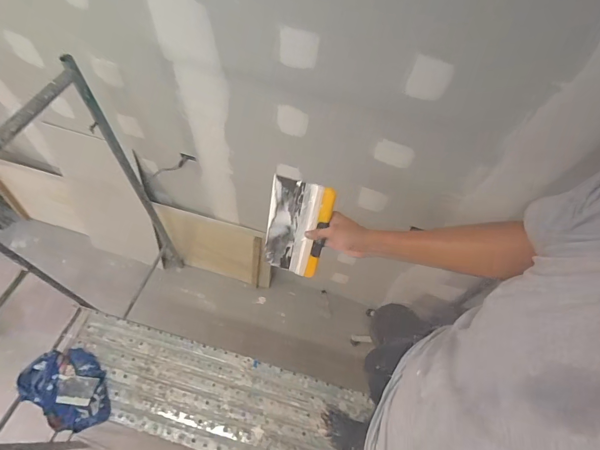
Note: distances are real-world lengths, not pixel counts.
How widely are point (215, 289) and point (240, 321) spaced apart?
304 mm

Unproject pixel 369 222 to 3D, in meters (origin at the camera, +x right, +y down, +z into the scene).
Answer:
(0.303, -0.011, 1.494)

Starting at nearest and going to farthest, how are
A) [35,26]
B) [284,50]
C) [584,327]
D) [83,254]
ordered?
[584,327], [284,50], [35,26], [83,254]

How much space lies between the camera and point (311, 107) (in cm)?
112.9

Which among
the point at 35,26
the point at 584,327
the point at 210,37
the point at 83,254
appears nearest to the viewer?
the point at 584,327

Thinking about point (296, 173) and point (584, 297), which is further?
point (296, 173)

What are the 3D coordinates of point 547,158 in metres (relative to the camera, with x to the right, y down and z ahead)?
(0.702, -0.187, 0.969)

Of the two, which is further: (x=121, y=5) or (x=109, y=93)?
(x=109, y=93)

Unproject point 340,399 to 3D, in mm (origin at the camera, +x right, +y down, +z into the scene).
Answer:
(157, 683, 1339)

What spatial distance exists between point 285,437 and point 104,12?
5.293 ft

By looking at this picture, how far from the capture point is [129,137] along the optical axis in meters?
1.61

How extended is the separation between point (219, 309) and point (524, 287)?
6.712 ft

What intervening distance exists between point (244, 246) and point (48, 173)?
1258mm

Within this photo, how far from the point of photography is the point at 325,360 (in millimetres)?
2023

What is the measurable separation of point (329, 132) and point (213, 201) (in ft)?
2.96

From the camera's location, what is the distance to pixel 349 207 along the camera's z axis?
58.12 inches

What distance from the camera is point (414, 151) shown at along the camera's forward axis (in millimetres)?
1119

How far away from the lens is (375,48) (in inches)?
34.83

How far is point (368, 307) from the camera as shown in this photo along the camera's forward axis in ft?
7.12

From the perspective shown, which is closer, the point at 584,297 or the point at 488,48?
the point at 584,297

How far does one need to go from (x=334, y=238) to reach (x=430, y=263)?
17.4 centimetres

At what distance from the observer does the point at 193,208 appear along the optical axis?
1920 millimetres

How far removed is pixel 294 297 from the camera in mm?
2222
